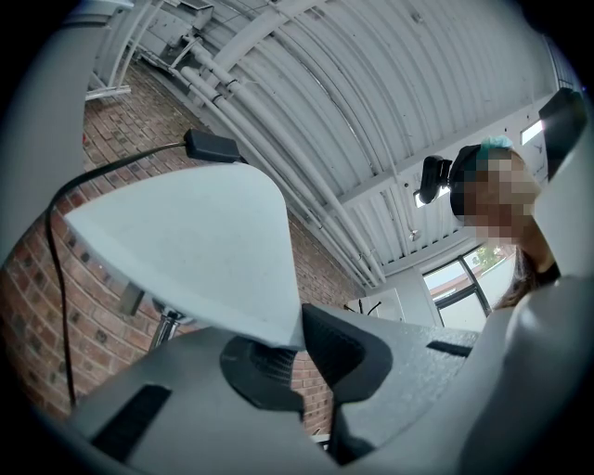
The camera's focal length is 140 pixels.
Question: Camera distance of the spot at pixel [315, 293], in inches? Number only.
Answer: 45.6

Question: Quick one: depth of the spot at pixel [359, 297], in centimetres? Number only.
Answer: 214.4

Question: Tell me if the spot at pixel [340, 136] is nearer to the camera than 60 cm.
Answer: nope

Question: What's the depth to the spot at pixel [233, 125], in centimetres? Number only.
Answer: 87.3

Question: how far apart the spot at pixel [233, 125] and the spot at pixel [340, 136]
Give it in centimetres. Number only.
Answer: 102.7

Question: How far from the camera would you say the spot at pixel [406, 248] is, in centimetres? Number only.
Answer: 226.0

